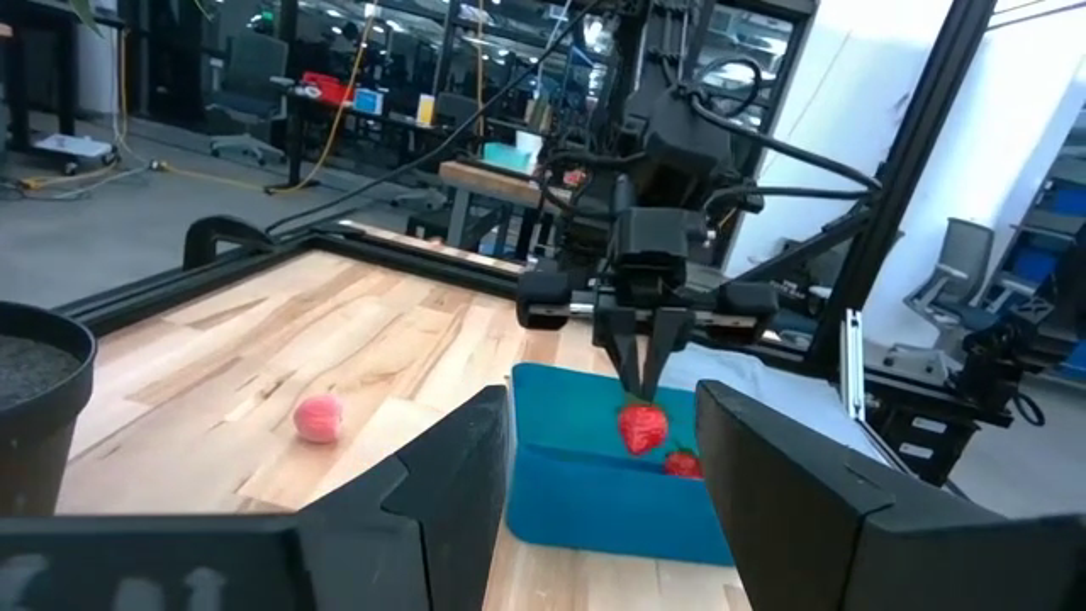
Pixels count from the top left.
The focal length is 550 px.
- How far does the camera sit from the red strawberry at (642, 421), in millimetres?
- around 361 millimetres
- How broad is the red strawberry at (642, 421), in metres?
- around 0.031 metres
